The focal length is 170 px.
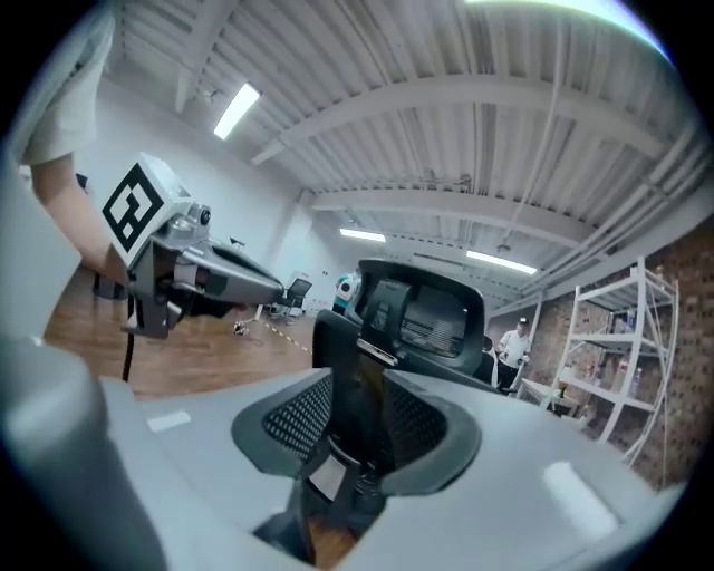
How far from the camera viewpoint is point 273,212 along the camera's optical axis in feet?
11.256

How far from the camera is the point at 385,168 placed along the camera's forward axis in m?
2.304

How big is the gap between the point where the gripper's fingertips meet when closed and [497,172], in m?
2.599

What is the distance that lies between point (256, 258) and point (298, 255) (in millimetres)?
1022

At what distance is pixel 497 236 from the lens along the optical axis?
2.623m

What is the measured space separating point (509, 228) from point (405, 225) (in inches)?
94.01

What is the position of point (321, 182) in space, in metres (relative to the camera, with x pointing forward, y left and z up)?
(3.269, 0.831, 2.276)

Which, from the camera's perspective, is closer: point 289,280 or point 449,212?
point 449,212

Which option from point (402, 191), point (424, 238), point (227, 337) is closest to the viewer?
point (227, 337)

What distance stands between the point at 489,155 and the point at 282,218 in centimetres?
404.9

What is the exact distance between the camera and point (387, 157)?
6.753 ft

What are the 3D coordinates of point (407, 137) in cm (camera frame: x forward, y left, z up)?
(160.0, -57.6, 180.7)

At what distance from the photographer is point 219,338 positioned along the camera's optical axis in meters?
1.704

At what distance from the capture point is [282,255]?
3.706 metres

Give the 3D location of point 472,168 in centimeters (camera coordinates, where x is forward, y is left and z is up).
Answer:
(162.7, -141.5, 148.8)

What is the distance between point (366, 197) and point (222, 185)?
282.3 centimetres

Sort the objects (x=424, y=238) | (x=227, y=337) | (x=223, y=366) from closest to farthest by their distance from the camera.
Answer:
(x=223, y=366) < (x=227, y=337) < (x=424, y=238)

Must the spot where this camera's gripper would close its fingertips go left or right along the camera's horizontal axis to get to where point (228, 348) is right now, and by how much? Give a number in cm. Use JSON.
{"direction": "left", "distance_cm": 156.4}

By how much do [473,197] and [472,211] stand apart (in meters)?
0.232

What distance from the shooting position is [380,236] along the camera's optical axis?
3.518 m

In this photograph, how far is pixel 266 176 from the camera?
2955mm

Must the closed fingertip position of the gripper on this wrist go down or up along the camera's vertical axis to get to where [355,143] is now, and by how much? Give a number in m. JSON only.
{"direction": "up", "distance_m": 2.103}

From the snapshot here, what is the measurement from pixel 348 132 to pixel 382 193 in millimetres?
1215

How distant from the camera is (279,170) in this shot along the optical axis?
309.7cm

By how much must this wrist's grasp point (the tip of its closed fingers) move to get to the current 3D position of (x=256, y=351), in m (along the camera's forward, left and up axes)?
(1.801, 1.347, -0.795)

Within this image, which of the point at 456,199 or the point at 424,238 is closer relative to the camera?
the point at 456,199
